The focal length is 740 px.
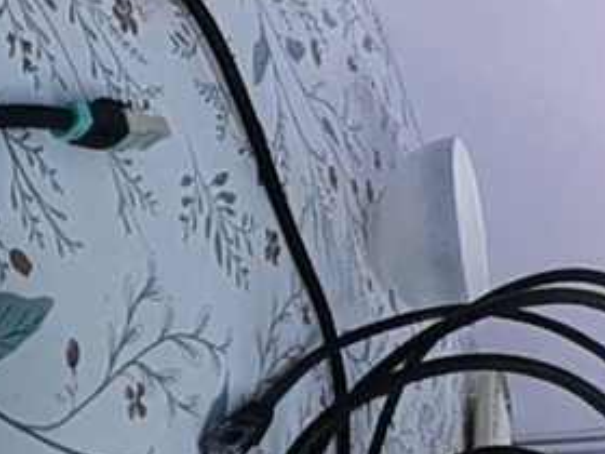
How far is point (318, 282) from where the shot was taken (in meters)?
0.364

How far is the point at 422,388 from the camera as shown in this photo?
1.883ft

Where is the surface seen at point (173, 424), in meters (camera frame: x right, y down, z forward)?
(-0.041, 0.065, 0.234)

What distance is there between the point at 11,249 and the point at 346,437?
10.11 inches

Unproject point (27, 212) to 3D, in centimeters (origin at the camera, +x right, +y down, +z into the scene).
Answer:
(-7.1, -0.4, 18.1)

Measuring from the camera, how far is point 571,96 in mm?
626

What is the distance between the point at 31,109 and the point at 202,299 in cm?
10.6

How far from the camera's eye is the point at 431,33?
1.991ft

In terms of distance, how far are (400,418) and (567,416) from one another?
1.891 feet

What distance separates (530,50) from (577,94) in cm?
6.3

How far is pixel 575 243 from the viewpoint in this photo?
0.749 m

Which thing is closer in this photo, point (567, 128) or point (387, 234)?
point (387, 234)

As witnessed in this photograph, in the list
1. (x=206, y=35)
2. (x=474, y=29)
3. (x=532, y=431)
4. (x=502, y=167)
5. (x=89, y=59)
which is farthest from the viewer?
(x=532, y=431)

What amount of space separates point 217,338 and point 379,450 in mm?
194

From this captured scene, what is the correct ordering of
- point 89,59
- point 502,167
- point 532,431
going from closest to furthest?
point 89,59
point 502,167
point 532,431

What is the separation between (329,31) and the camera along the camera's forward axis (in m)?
0.463

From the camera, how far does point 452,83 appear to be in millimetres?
641

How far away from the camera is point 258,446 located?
29.0 cm

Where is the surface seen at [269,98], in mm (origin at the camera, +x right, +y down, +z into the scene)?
(-15, -61, 347)

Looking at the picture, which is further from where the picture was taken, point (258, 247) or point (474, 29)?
point (474, 29)

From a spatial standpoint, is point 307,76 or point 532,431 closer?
point 307,76

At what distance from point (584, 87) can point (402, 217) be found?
284 millimetres

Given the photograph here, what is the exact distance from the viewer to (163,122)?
0.811 feet
